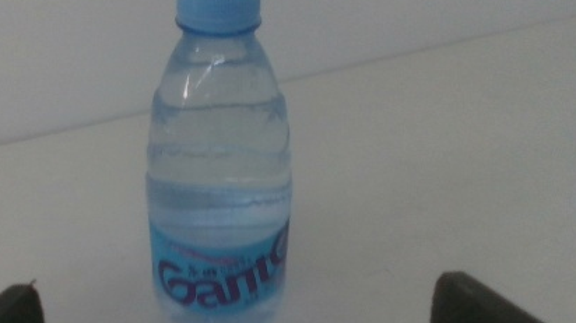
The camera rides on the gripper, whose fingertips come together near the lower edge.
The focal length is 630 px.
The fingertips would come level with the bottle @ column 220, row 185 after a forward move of 5 inches.
